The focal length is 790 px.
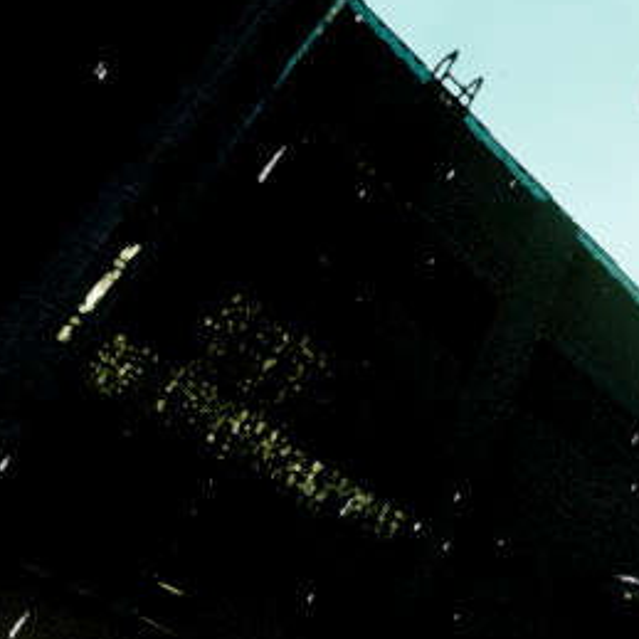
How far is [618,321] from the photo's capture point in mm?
15686

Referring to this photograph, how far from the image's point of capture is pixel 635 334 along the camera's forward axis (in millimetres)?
15868

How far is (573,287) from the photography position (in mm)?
15266

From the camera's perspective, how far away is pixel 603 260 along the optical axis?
51.5ft

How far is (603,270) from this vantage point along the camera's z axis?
15.8m

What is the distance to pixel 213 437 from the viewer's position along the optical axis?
1108 cm

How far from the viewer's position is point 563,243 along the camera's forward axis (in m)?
15.1

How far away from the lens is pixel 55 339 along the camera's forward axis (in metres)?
8.99
